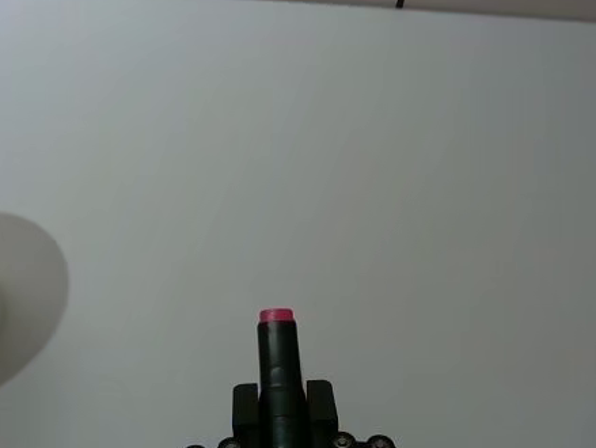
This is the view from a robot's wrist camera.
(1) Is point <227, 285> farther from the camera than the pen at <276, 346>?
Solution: Yes.
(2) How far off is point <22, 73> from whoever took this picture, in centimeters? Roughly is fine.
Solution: Depth: 32 cm.
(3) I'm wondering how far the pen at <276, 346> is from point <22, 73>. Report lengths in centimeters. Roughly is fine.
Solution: I get 26 cm.
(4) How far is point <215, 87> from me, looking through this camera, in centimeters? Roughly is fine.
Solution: Point <215, 87> sits about 33 cm away.
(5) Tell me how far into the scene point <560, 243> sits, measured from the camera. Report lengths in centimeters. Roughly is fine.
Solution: About 28 cm from the camera.
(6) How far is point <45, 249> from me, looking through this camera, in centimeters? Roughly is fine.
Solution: I'd say 26 cm.
